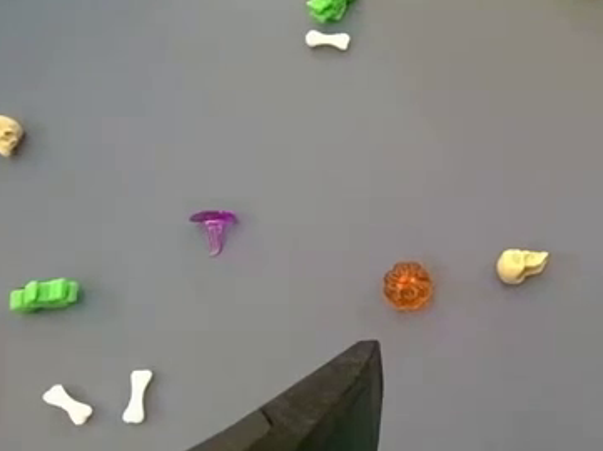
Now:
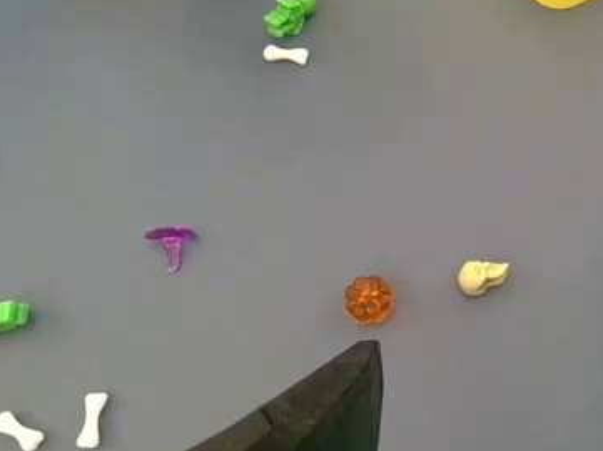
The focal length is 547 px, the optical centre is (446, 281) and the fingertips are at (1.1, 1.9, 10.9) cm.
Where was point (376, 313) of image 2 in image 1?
[413, 299]
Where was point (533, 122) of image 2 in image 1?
[575, 110]
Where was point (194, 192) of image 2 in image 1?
[237, 176]
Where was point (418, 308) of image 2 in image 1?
[456, 295]
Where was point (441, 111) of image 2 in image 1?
[483, 97]
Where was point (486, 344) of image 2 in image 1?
[524, 334]
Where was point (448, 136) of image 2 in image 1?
[489, 123]
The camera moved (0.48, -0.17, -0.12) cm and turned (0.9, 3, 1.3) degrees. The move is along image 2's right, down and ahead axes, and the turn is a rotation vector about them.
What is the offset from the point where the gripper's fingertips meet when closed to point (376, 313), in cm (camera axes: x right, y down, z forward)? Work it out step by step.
Same point in image 1: (413, 299)
Lens distortion: small
With the camera's turn undone = (413, 299) rotated by (-0.9, -3, -1.3) degrees = (385, 309)
Parallax in x = 385 - 376 = 9 px, too small to triangulate
Depth by eye ~ 25.7 cm
Right of the camera = (x - centre x) * depth / focal length = (376 - 446) * 25.7 / 547 = -3.3 cm
Down from the camera = (y - centre y) * depth / focal length = (313 - 281) * 25.7 / 547 = 1.5 cm
Offset = (right, down, depth) - fingertips = (-3.3, 1.5, 25.7) - (1.1, 1.9, 10.9) = (-4.4, -0.4, 14.8) cm
Would closing now pinch that exact spot? no
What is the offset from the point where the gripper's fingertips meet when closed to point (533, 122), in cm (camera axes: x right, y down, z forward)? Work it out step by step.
Same point in image 1: (575, 110)
Lens distortion: small
With the camera's turn undone = (575, 110) rotated by (-0.9, -3, -1.3) degrees = (541, 119)
Parallax in x = 541 - 533 = 8 px, too small to triangulate
Depth by eye ~ 29.4 cm
Right of the camera = (x - centre x) * depth / focal length = (533 - 446) * 29.4 / 547 = 4.7 cm
Down from the camera = (y - centre y) * depth / focal length = (122 - 281) * 29.4 / 547 = -8.5 cm
Offset = (right, down, depth) - fingertips = (4.7, -8.5, 29.4) - (1.1, 1.9, 10.9) = (3.6, -10.4, 18.5) cm
Would closing now pinch that exact spot? no
